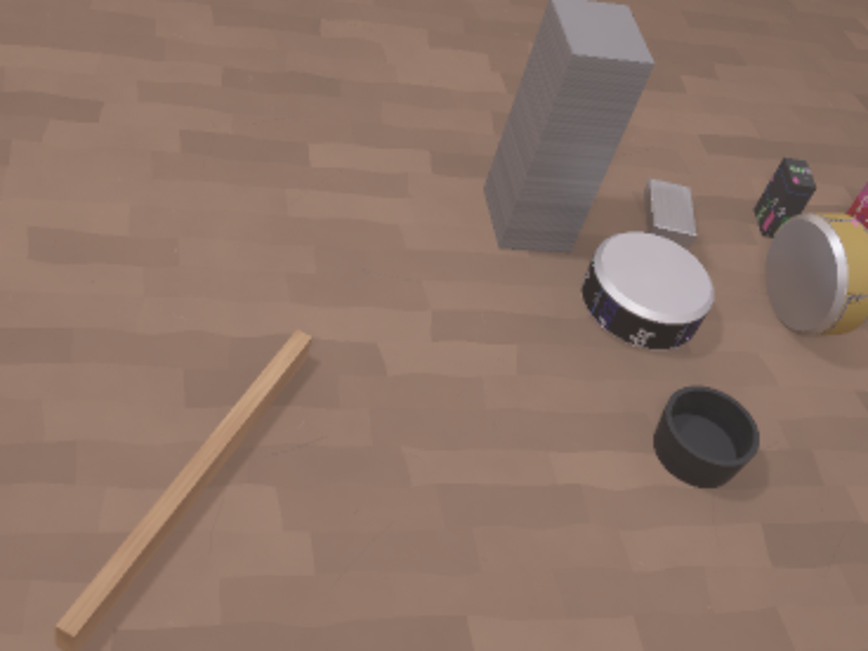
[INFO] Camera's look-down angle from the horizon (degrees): 46°
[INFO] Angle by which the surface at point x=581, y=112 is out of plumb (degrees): 0°
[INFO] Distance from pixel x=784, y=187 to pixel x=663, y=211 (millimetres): 93 mm
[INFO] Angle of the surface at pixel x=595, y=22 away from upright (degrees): 90°
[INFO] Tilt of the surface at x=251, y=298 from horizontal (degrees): 0°
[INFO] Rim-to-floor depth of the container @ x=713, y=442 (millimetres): 22 mm
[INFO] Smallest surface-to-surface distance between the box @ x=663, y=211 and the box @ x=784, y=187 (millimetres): 59 mm
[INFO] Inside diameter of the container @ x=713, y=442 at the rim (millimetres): 53 mm
